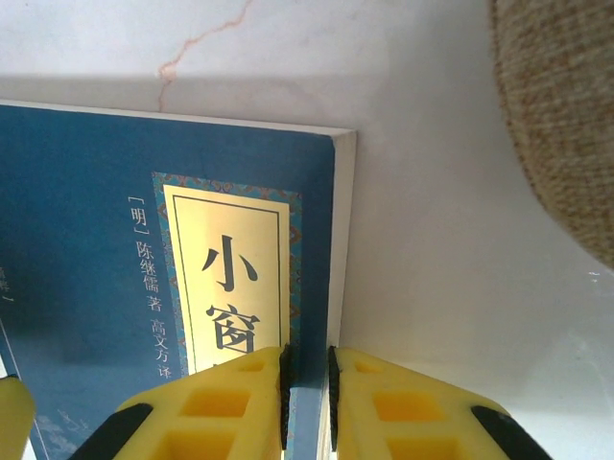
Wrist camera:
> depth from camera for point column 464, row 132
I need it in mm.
67 millimetres
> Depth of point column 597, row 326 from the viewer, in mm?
71 millimetres
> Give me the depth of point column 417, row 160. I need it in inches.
2.8 inches
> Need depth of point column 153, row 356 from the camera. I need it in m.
0.108 metres
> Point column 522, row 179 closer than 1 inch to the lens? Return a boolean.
false
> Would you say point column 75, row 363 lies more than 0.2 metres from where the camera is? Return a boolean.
false
